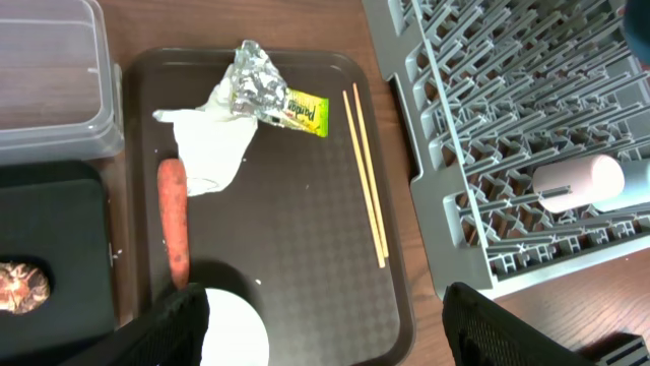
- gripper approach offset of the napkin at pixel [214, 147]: 284 mm
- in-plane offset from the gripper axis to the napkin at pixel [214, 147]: 128 mm left, then 57 mm down
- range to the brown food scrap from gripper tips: 341 mm
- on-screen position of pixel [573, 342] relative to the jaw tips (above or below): below
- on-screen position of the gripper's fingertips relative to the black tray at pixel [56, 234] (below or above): below
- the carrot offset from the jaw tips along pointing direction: 216 mm
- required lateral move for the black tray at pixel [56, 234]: left
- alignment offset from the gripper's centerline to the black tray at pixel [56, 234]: 267 mm left, then 114 mm down
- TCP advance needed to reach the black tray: 195 mm
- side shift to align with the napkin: 128 mm left
